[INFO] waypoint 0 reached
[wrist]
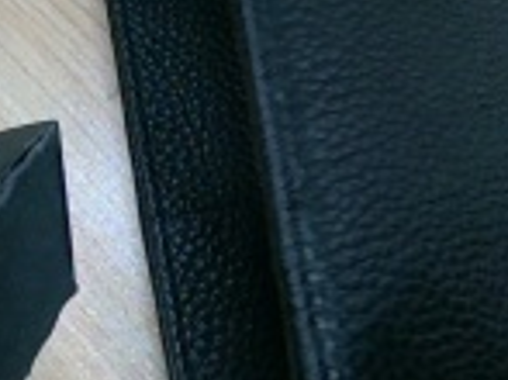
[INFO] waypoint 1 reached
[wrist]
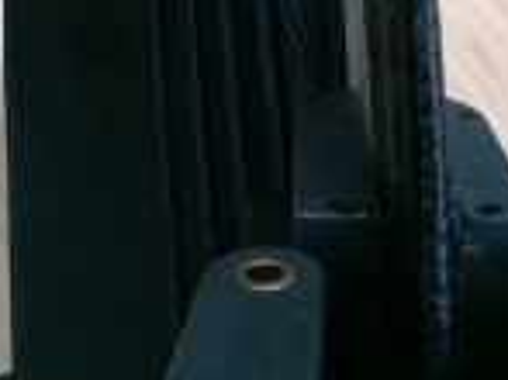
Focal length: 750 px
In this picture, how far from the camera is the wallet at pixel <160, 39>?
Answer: It's about 17.4 cm away.
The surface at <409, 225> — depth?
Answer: I'd estimate 7.4 cm.
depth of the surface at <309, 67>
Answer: About 14.7 cm.
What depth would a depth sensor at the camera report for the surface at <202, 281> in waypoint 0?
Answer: The surface at <202, 281> in waypoint 0 sits about 13.7 cm away.
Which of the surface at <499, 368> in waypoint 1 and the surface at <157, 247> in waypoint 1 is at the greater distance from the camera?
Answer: The farther one is the surface at <157, 247> in waypoint 1.
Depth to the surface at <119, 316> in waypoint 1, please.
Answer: The camera is 17.7 cm from the surface at <119, 316> in waypoint 1.
